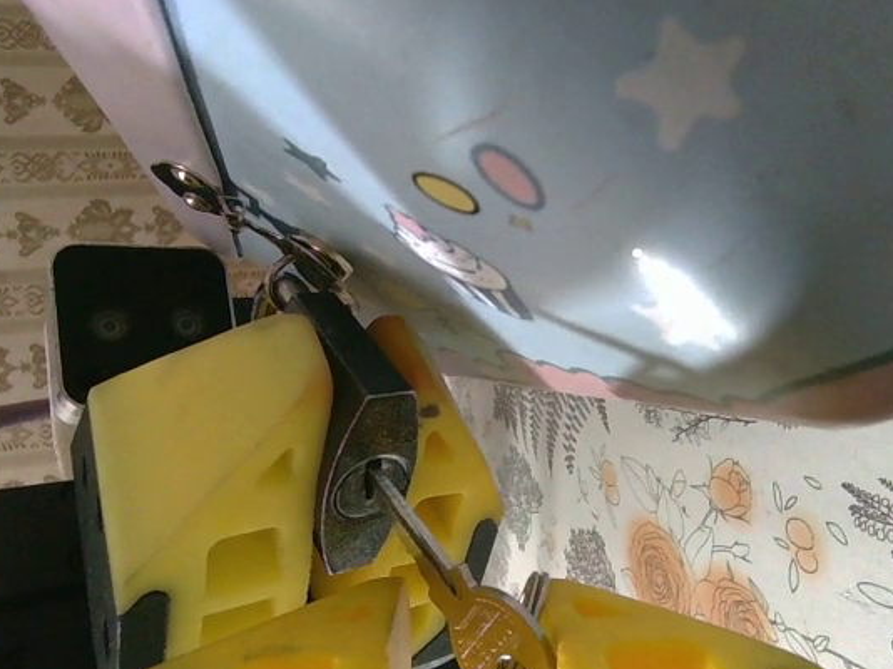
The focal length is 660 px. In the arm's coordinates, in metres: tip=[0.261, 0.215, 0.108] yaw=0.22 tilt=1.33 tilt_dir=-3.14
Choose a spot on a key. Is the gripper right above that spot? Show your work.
Key: pixel (494, 631)
Where the gripper would land: (471, 607)
Error right in the picture ≈ 0.012 m
Error up in the picture ≈ 0.003 m
Picture right, in the arm's axes = (cos(yaw), sin(yaw)) = (cos(0.22), sin(0.22)) = (0.976, 0.218)
Picture up, in the arm's axes = (-sin(yaw), cos(yaw)) = (-0.218, 0.976)
Move = error right * picture right + error up * picture up = 0.012 * (0.976, 0.218) + 0.003 * (-0.218, 0.976) = (0.011, 0.006) m
New position = tip + move = (0.261, 0.215) + (0.011, 0.006) = (0.272, 0.221) m
Distance to move = sqrt(0.011^2 + 0.006^2) = 0.013 m
Lined up (within 0.02 m)? 0.013 < 0.02, so yes
